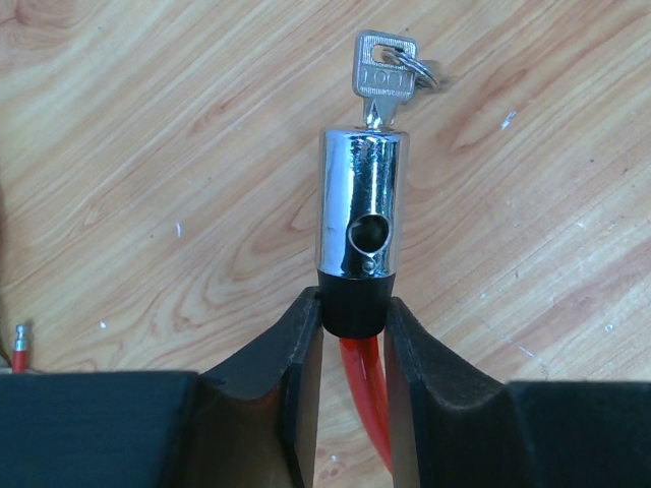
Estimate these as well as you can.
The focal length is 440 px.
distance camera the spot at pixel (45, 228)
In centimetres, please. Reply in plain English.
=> 23.9 centimetres or so.
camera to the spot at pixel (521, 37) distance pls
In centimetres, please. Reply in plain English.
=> Looks like 19.2 centimetres.
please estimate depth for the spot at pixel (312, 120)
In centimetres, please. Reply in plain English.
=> Approximately 21.1 centimetres.
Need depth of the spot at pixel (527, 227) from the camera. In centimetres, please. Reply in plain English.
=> It's 19.2 centimetres away.
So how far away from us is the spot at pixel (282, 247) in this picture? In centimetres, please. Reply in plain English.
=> 21.4 centimetres, roughly.
